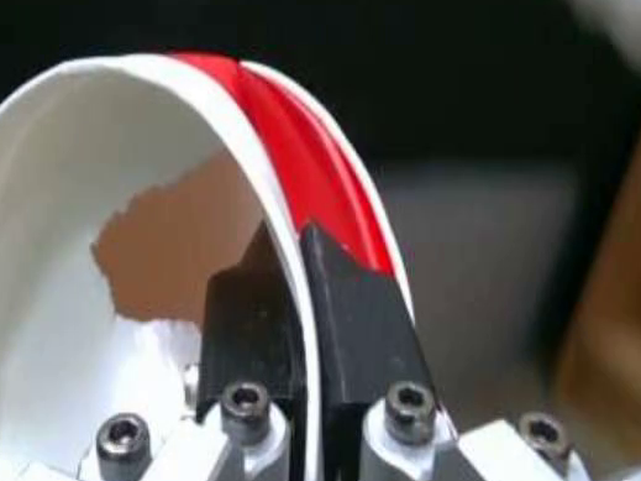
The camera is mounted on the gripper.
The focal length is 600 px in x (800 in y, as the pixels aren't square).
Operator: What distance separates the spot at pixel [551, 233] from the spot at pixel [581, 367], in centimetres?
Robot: Looks like 13.1 centimetres.
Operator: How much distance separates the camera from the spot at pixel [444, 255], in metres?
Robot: I'd estimate 0.561 metres.
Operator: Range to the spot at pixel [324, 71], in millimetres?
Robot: It's 414 millimetres away.
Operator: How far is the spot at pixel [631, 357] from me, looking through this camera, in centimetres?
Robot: Around 70.1 centimetres.
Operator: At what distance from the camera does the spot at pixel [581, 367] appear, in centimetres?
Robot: Estimated at 71.9 centimetres.
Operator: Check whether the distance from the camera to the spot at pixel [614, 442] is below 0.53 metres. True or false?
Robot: False
